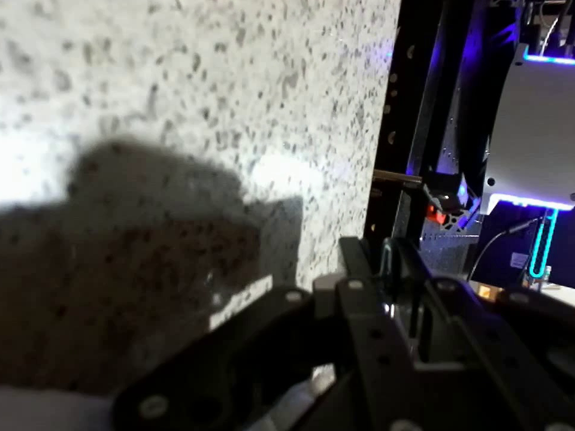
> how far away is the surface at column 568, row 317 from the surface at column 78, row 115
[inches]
Approximately 4.8 inches.
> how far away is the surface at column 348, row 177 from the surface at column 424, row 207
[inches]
Approximately 6.8 inches.
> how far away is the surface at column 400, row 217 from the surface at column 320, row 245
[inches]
Approximately 6.4 inches.
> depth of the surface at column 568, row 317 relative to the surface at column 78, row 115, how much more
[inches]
Approximately 1.0 inches.
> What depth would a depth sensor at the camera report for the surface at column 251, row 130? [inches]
Approximately 5.3 inches.
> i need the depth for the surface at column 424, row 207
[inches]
Approximately 14.2 inches.
